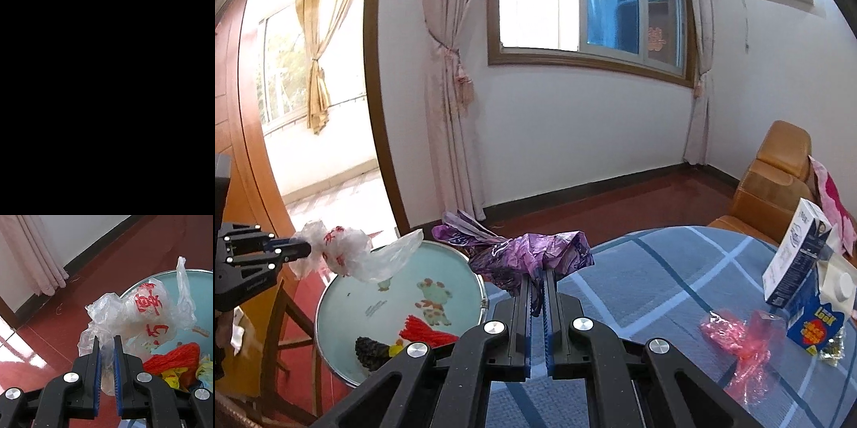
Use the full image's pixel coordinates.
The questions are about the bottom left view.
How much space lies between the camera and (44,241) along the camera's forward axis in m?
0.873

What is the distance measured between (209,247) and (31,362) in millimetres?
1471

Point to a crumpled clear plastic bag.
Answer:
(137,314)

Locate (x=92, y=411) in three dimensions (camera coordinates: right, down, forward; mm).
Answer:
(-5, 36, 69)

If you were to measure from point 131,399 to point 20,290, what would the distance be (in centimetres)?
109.1

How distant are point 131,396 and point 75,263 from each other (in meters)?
1.303

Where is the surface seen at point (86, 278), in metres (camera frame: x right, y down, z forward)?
(-0.139, -0.300, 1.282)

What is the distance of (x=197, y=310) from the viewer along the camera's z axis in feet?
0.979

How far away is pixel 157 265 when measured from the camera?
4.009 ft

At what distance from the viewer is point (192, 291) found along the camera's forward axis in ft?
0.895

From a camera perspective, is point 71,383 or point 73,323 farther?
point 73,323

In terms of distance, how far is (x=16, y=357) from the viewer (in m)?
1.002

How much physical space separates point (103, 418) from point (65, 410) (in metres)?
0.782

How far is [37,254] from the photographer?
868 mm

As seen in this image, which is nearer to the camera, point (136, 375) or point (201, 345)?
point (136, 375)

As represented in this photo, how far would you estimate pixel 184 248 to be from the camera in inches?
50.19

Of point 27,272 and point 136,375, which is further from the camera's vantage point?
point 27,272

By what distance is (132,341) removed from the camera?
13.3cm
